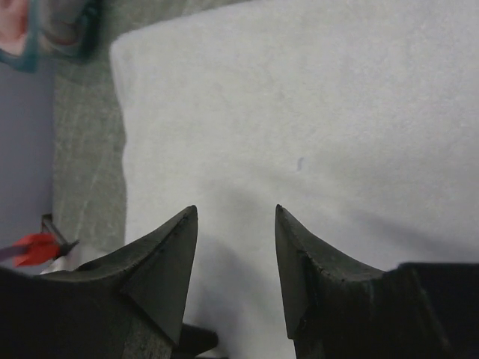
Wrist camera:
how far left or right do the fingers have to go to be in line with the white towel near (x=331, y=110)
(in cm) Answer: 6 to the right
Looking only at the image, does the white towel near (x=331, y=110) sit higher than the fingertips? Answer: yes
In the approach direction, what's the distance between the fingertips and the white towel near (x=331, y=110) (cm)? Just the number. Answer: 8
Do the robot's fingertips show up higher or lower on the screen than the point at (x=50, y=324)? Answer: higher
